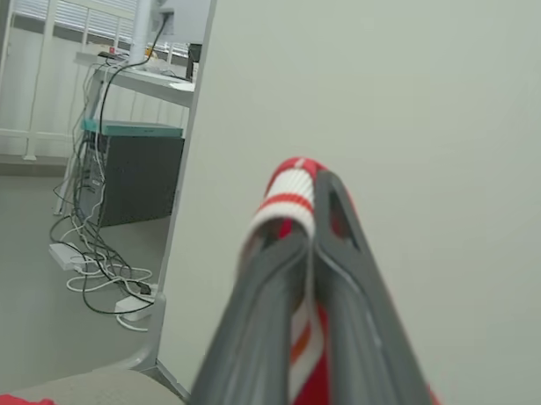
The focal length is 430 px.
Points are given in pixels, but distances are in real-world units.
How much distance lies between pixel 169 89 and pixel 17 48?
1.647 metres

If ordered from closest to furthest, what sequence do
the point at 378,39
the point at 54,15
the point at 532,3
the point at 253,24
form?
the point at 532,3 < the point at 378,39 < the point at 253,24 < the point at 54,15

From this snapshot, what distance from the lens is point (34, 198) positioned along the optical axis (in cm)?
225.6

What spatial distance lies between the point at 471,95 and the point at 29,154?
8.307 feet

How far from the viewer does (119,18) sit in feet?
8.439

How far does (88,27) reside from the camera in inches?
98.05

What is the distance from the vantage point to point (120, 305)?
146.1cm

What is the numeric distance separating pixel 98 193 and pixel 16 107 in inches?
36.40

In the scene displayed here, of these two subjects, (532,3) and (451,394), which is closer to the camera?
(532,3)

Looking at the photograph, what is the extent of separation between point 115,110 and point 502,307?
2244 mm

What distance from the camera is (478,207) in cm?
57.0

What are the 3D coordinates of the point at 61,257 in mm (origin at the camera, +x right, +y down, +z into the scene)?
(-772, 200, 1702)

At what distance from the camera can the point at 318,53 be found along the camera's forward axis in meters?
0.782

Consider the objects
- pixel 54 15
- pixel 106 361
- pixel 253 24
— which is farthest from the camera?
pixel 54 15

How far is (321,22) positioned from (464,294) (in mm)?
533

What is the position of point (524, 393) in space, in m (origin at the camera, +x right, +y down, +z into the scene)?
(0.320, 0.242, 0.530)

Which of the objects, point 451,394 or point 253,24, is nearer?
point 451,394

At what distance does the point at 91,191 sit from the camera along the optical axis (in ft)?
6.613

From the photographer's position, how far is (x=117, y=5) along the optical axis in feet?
8.378

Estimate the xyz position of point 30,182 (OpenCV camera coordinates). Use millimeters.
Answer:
(-1294, -117, 2456)

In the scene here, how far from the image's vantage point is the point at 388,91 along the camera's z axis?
0.674m

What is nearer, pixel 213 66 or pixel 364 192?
pixel 364 192

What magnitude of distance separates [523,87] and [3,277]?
1640 millimetres
